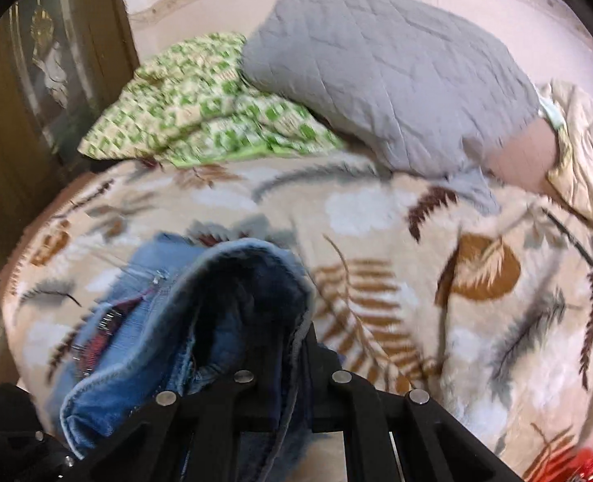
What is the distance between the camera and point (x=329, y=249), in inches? about 10.8 inches
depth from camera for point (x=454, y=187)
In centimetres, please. about 32.3 centimetres
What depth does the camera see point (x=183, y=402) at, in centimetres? about 5.9 centimetres
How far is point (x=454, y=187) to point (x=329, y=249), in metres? about 0.230 metres
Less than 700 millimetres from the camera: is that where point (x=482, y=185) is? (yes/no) yes
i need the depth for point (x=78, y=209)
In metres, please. about 0.406 metres
